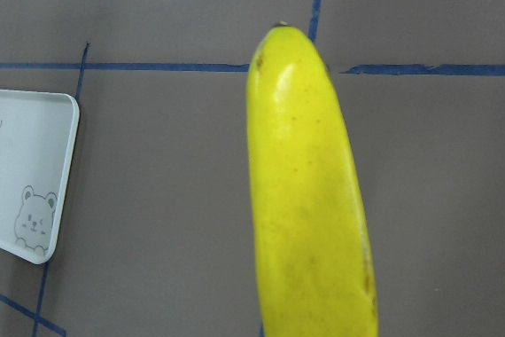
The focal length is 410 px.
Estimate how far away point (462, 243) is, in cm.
35.5
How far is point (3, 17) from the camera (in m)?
0.80
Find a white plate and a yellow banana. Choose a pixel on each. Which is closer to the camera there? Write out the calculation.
White plate: pixel (38, 121), depth ≈ 69.1 cm
Yellow banana: pixel (314, 256), depth ≈ 11.9 cm
Depths: 11.9 < 69.1
Closer to the camera: yellow banana
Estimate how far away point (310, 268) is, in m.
0.12
